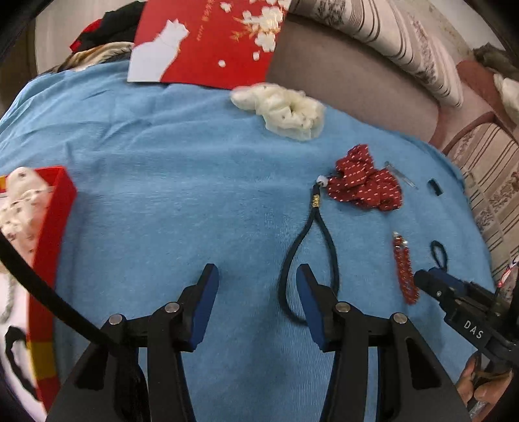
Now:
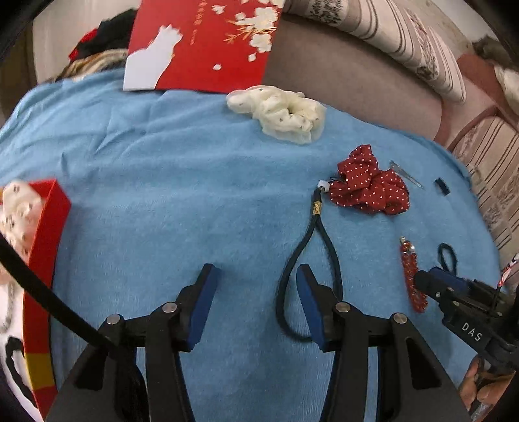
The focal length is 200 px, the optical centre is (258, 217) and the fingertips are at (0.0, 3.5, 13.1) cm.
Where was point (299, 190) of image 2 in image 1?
[299, 184]
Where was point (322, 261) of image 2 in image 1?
[321, 252]
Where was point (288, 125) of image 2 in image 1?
[290, 123]
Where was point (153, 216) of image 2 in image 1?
[159, 206]
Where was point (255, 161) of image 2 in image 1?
[258, 155]
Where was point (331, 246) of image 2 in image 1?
[329, 238]
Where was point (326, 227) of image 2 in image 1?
[324, 219]
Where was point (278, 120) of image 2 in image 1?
[281, 118]
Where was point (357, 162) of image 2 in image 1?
[355, 160]
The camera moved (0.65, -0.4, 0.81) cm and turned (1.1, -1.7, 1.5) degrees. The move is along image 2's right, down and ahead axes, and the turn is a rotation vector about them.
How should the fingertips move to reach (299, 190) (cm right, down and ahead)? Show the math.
In image 1: (299, 184)
Lens distortion: small
Without the rotation = (299, 184) rotated by (-1.1, 1.7, -1.5) degrees = (304, 187)
Parallax in x = 304 - 299 = 5 px, too small to triangulate
Depth: about 17.5 cm
Right of the camera = (x - centre x) * depth / focal length = (299 - 258) * 17.5 / 200 = 3.6 cm
Down from the camera = (y - centre y) * depth / focal length = (190 - 217) * 17.5 / 200 = -2.4 cm
From the fingertips = (right, down, depth) - fingertips = (3.6, -2.4, 17.5) - (0.0, 3.5, 13.1) = (3.6, -5.9, 4.4) cm
Between the fingers? no
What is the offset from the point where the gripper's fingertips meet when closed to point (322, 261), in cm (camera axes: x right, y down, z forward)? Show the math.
In image 1: (321, 252)
Lens distortion: small
Without the rotation = (321, 252) rotated by (-1.1, 1.7, -1.5) degrees = (329, 255)
Parallax in x = 329 - 322 = 7 px, too small to triangulate
Depth: about 14.2 cm
Right of the camera: about 4.9 cm
Down from the camera: about 3.3 cm
From the fingertips = (right, down, depth) - fingertips = (4.9, 3.3, 14.2) - (0.0, 3.5, 13.1) = (4.9, -0.2, 1.1) cm
Between the fingers? maybe
